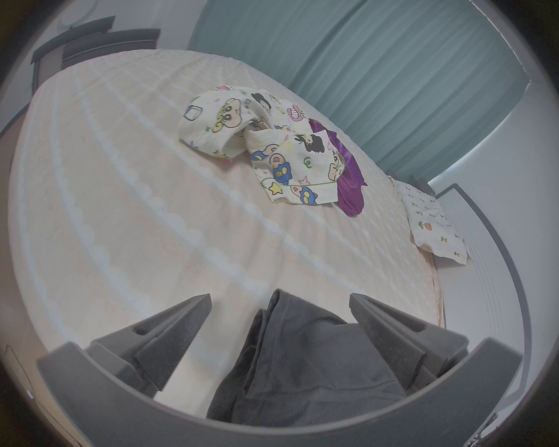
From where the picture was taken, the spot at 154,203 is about 5.3 in away.
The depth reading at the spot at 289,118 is 11.1 in.
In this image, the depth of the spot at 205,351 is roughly 3.8 in.
